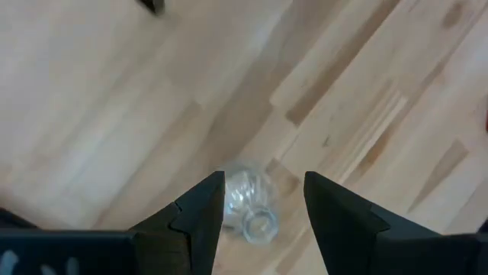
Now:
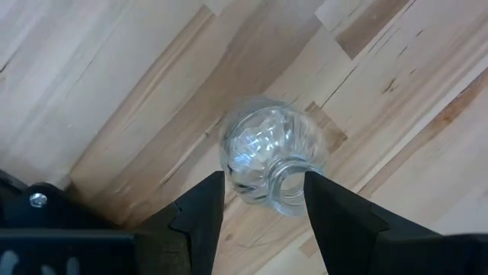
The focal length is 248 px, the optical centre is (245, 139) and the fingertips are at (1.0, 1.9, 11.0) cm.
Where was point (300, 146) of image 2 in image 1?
[260, 197]
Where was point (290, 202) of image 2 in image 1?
[259, 235]
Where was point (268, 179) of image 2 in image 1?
[242, 221]
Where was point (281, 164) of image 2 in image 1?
[250, 211]
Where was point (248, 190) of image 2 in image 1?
[230, 229]
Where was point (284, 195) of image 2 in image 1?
[254, 231]
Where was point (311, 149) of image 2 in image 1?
[269, 198]
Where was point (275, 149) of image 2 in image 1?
[245, 201]
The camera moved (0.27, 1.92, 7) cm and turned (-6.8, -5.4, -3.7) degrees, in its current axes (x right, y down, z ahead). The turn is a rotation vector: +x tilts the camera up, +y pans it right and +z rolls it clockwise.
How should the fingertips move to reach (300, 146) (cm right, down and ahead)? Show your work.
Same point in image 1: (260, 197)
Lens distortion: small
Corrected for the turn = (260, 197) rotated by (6.8, 5.4, 3.7) degrees = (280, 169)
Disparity in y = 169 − 146 = 23 px
Pixels from centre = 169 − 139 = 30 px
Depth = (focal length × move down − pixels from centre × move ahead) ÷ disparity = (248 × 1.92 − 30 × 7) ÷ 23 = (476.16 − 210) ÷ 23 = 266.16 ÷ 23 = 11.6 cm
Right of the camera = (x − centre x) × depth ÷ focal length = (300 − 245) × 11.6 ÷ 248 = 2.6 cm
Down from the camera = (y − centre y) × depth ÷ focal length = (146 − 139) × 11.6 ÷ 248 = 0.3 cm
Offset = (right, down, depth) − fingertips = (2.6, 0.3, 11.6) − (1.0, 1.9, 11.0) = (1.6, -1.6, 0.6) cm
Between the fingers? maybe
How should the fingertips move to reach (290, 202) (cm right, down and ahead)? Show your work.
Same point in image 1: (259, 235)
Lens distortion: small, but the point shifts too little to triangulate reliably
Depth by eye ≈ 11.9 cm
Right of the camera = (x − centre x) × depth ÷ focal length = (290 − 245) × 11.9 ÷ 248 = 2.2 cm
Down from the camera = (y − centre y) × depth ÷ focal length = (202 − 139) × 11.9 ÷ 248 = 3.0 cm
Offset = (right, down, depth) − fingertips = (2.2, 3.0, 11.9) − (1.0, 1.9, 11.0) = (1.2, 1.1, 0.9) cm
Between the fingers? maybe
